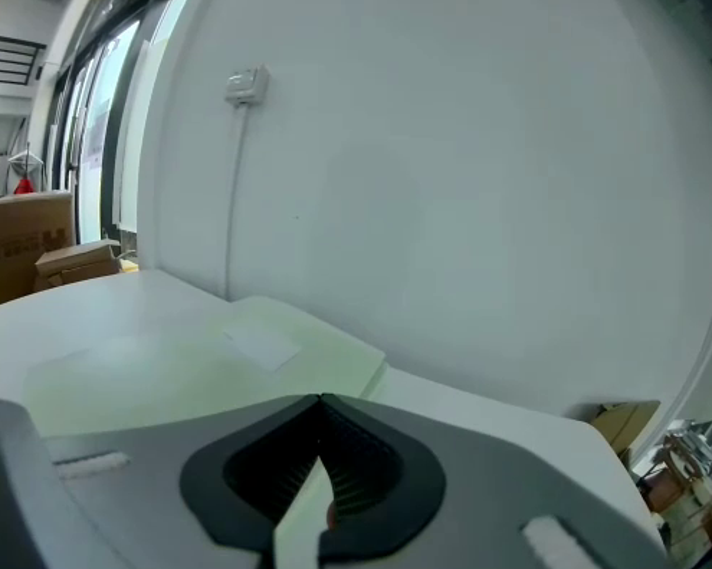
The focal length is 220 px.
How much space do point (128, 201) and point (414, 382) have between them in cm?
167.9

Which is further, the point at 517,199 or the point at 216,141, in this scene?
the point at 216,141

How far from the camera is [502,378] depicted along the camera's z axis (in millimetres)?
448

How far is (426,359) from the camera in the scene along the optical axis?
459mm

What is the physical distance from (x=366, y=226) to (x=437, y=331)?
0.256 meters

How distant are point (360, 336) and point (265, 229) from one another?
314 mm

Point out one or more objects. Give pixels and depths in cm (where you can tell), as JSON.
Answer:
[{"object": "thin pale green sheet", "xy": [301, 528]}, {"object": "folder", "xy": [189, 355]}, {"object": "white wall", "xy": [462, 140], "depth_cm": 34.5}]

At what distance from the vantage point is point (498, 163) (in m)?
0.346

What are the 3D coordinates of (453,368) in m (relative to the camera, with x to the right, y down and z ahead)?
(0.220, 0.184, 0.455)

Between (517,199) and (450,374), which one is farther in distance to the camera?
(450,374)

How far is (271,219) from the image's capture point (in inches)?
16.94

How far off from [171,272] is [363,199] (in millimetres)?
574

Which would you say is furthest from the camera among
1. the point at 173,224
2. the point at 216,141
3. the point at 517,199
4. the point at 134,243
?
the point at 134,243

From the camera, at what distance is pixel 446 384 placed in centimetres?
46.9

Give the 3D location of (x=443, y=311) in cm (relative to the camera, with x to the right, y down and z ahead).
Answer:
(17.6, 5.2, 42.9)

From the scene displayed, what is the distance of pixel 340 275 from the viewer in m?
0.440

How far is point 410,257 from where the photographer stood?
0.412 meters

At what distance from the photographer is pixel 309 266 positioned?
0.445 meters
